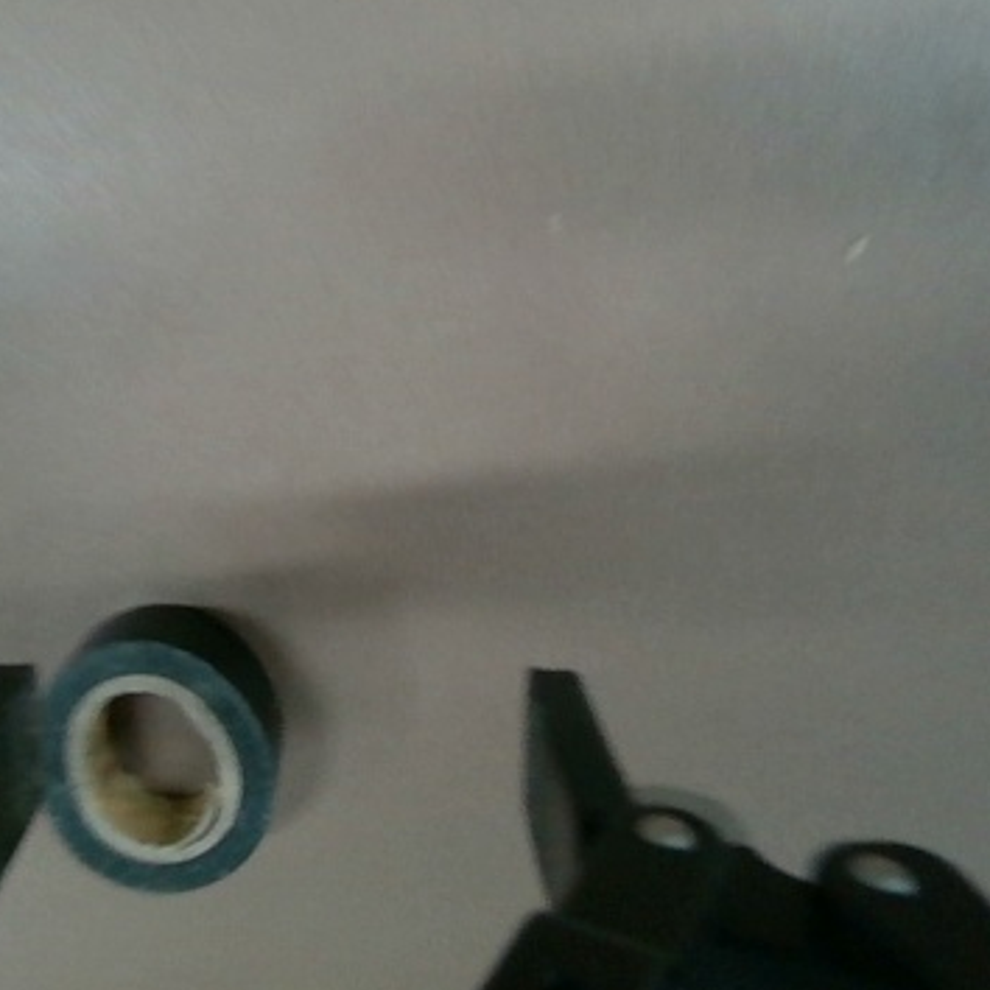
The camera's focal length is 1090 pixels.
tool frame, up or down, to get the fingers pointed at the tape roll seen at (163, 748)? down
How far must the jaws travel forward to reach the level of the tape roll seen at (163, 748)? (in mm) 64 mm
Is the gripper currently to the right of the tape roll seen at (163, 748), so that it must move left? yes
